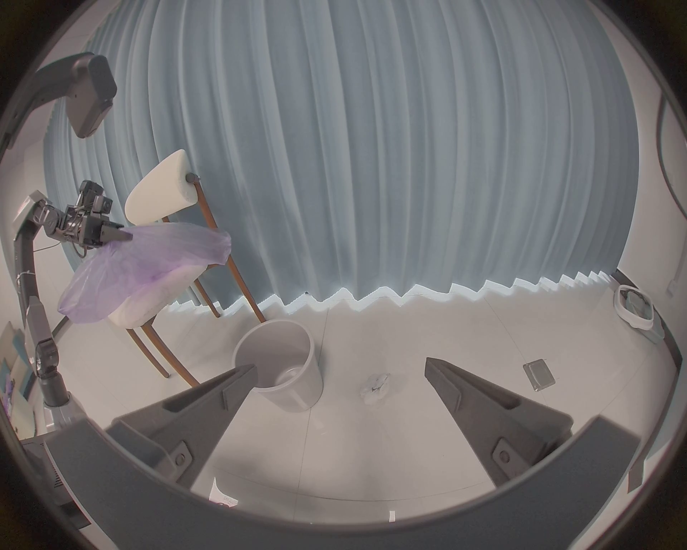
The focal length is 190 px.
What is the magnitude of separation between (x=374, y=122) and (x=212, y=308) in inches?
45.19

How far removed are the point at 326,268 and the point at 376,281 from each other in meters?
0.238

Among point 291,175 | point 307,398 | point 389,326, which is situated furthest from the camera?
point 389,326

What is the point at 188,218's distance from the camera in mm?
657

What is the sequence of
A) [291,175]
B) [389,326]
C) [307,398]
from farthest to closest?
[389,326], [291,175], [307,398]

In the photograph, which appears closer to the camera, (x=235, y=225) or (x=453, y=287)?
(x=235, y=225)

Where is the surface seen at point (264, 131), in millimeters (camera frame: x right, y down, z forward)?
(-282, -520, 534)

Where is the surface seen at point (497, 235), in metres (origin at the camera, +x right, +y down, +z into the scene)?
(0.713, -0.188, 0.693)

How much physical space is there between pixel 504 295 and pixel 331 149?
3.595ft

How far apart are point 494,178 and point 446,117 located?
1.011 ft

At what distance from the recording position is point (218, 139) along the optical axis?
1.794 ft

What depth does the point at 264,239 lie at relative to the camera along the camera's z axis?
752mm

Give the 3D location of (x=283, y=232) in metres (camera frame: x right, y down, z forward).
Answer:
(-0.249, -0.180, 0.744)

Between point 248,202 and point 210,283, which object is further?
point 210,283

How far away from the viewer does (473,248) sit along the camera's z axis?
740 millimetres

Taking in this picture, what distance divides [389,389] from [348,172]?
74.4cm

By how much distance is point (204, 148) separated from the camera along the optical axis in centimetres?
54.8

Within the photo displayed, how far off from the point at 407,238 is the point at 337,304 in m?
0.447

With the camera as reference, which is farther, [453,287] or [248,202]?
[453,287]

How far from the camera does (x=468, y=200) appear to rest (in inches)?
24.65

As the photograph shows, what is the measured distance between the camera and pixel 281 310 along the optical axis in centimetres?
89.3

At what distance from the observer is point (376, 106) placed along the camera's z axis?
473mm

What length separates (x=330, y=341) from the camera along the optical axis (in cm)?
72.4
